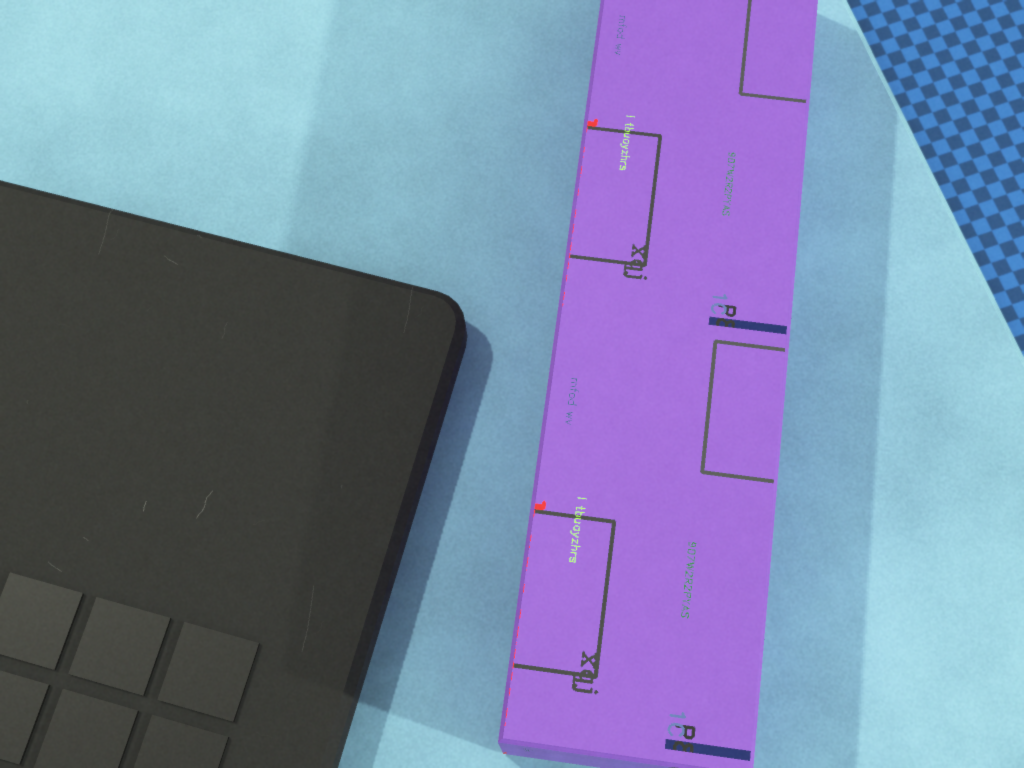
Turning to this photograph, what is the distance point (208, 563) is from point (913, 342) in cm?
16.1

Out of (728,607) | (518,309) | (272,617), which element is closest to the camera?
(728,607)

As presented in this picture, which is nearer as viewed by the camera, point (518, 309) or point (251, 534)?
point (251, 534)

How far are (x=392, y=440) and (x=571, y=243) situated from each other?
0.057 metres

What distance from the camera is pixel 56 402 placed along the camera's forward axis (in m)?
0.297

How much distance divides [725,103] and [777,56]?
0.051ft

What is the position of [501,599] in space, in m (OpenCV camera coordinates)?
(-0.002, 0.046, 0.295)

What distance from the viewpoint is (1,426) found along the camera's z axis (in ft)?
0.971

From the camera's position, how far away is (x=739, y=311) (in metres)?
0.270

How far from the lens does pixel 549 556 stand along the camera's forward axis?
256 mm

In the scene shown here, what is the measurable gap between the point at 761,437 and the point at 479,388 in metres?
0.072

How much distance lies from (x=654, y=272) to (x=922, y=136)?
1130 millimetres

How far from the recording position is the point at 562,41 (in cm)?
33.5

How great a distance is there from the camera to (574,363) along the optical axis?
268 mm

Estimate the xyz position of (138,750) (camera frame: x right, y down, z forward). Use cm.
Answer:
(-7.4, 7.2, 27.5)

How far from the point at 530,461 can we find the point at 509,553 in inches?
0.82

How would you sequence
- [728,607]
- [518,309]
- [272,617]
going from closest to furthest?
[728,607], [272,617], [518,309]

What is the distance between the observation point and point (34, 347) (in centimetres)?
30.1

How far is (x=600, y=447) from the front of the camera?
0.862ft

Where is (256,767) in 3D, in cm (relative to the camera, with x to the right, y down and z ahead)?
(-5.0, 7.5, 27.3)

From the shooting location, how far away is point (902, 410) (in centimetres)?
30.6
